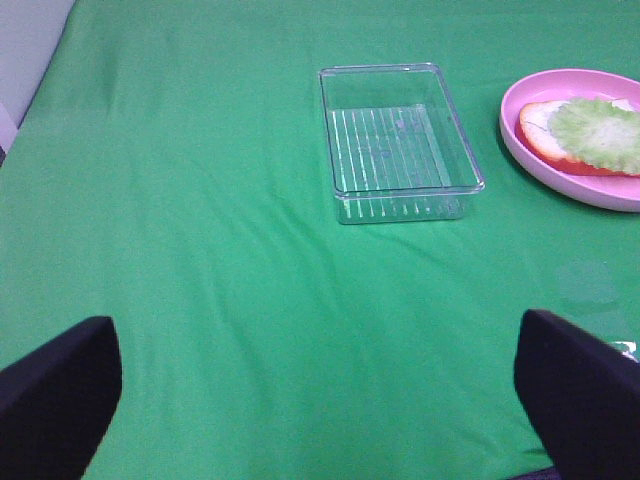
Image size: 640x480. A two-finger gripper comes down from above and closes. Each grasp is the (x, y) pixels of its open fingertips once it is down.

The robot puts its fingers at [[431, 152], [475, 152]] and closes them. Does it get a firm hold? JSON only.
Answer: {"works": true}

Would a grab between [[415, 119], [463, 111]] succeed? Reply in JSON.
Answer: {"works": true}

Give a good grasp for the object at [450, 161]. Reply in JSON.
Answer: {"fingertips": [[417, 119], [473, 144]]}

